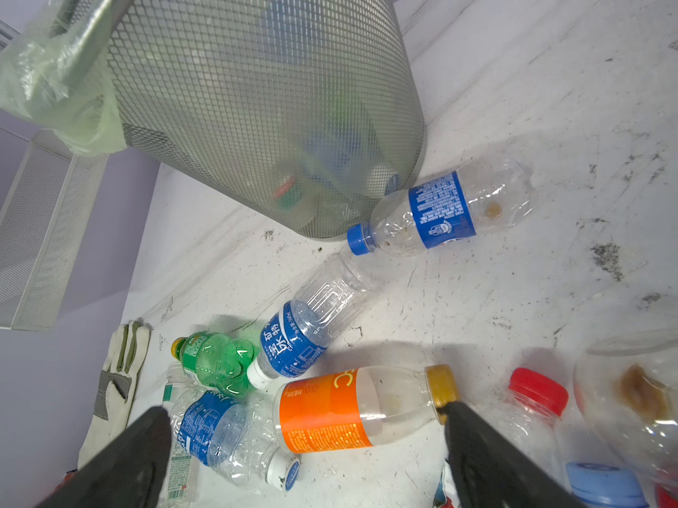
Q: From the camera's view, the orange-label bottle near [321, 423] is not on which side of the blue-capped bottle near [477, 201]: right or left?
A: Right
Q: In the image, which direction should the orange-label bottle near [321, 423] be nudged to increase its distance from the blue-capped bottle near [477, 201], right or left?
A: Left
